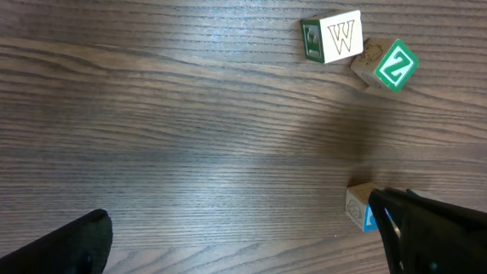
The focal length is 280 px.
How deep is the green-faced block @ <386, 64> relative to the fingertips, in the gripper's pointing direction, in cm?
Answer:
13.0 centimetres
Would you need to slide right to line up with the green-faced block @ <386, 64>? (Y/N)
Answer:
Y
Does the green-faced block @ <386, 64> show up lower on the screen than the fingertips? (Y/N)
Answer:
N
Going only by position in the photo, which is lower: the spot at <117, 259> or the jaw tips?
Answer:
the spot at <117, 259>
